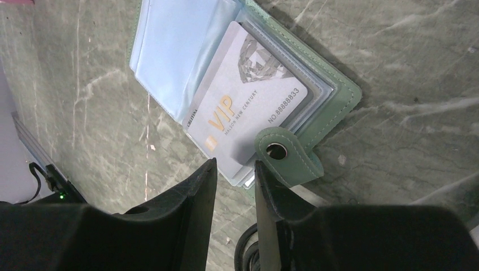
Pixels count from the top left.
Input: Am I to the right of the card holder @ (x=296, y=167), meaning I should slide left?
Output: no
